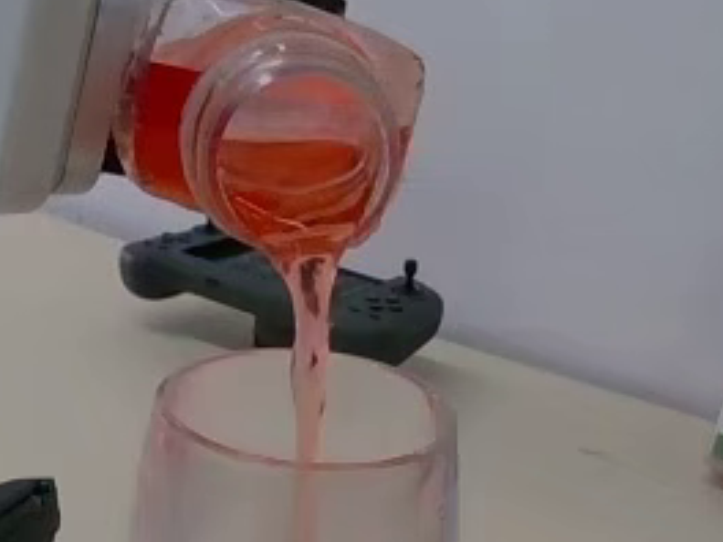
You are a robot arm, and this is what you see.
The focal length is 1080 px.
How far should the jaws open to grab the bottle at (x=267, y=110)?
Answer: About 5.5 cm.
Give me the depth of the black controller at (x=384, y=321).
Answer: 60.2 cm or so.
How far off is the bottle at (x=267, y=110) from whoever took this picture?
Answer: Somewhere near 20.0 cm.
